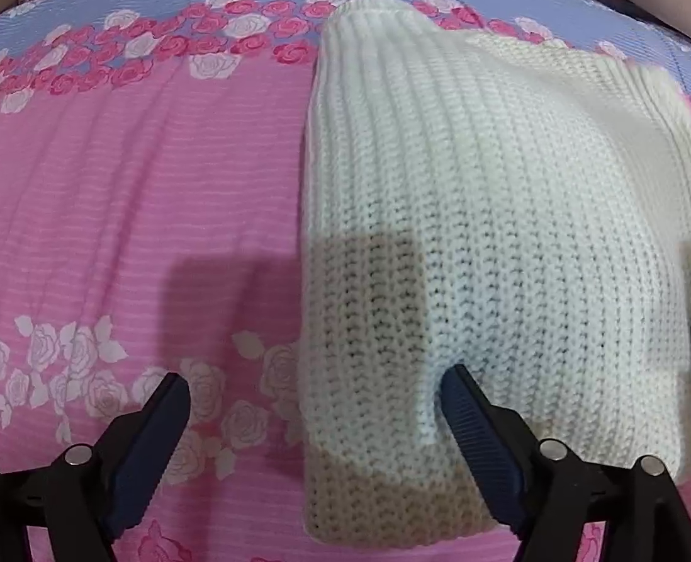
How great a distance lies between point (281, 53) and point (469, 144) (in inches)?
6.96

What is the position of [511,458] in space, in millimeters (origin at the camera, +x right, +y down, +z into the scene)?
(38, 40, 75)

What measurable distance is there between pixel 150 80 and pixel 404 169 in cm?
20.9

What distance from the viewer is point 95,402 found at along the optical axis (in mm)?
144

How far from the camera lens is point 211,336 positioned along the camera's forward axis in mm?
160

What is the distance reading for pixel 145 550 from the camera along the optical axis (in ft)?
0.401

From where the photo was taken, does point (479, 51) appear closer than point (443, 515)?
No

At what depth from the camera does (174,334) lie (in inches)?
6.28

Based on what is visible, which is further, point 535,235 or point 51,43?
point 51,43

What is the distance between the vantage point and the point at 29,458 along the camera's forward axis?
129mm

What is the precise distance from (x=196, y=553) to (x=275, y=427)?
6.9cm

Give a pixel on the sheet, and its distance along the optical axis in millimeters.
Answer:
(92, 212), 179 millimeters

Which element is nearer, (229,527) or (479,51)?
(229,527)

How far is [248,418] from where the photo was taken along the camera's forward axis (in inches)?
5.90

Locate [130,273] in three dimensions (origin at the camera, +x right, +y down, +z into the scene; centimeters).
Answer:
(-10.5, -0.3, 16.8)

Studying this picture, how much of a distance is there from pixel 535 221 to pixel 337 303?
0.072m

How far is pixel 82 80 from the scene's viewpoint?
22.3 cm

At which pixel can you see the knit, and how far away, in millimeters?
[494, 263], 115 millimeters

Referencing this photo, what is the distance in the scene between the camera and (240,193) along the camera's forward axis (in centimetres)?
18.9
